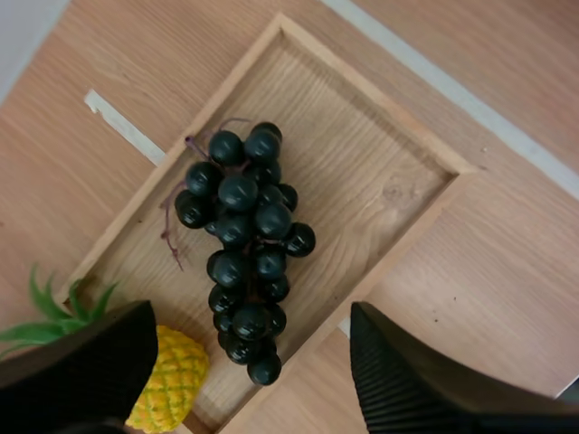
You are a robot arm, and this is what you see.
Point 328,99 sits 9.1 in from the camera.
Checking point 137,61 against point 538,297, the one with less depth is point 538,297.
Point 93,381 lies at roughly 3.2 in from the camera.
Straight-line distance, point 93,381 to point 137,61: 9.7 in.
In the real scene, point 538,297 and point 406,34 are separated by 7.4 in, point to point.
The camera is separated from point 255,174 by 7.9 in.
